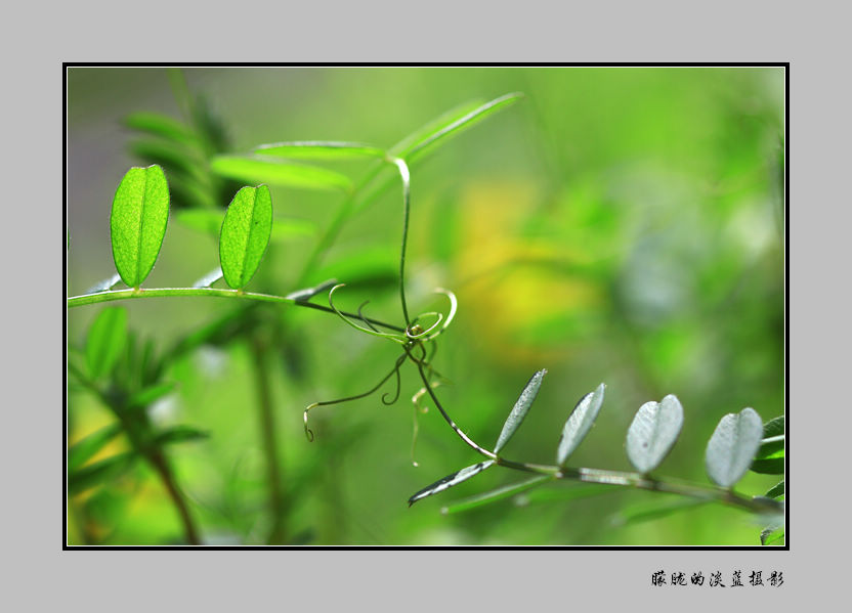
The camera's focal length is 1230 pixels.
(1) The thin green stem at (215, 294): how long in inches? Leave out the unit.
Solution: 1.9
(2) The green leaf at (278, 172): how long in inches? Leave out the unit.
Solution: 1.0
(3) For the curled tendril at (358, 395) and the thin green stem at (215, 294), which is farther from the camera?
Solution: curled tendril
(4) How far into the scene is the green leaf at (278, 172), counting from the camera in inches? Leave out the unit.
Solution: 8.2
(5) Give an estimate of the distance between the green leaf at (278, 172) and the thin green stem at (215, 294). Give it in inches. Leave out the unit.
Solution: 1.6
